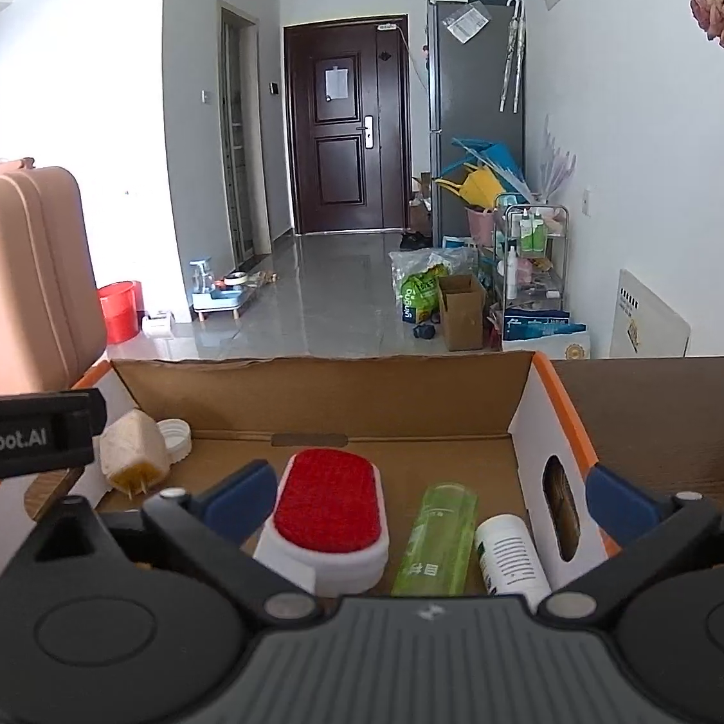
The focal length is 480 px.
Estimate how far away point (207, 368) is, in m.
0.319
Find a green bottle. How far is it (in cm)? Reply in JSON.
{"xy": [438, 537], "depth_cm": 22.3}
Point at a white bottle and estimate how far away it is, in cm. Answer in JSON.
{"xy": [508, 553], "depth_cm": 21.6}
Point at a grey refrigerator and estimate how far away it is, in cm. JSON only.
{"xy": [476, 114], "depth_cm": 257.7}
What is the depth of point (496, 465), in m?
0.317
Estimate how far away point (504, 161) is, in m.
2.260
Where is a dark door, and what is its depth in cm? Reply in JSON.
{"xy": [344, 126], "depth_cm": 415.9}
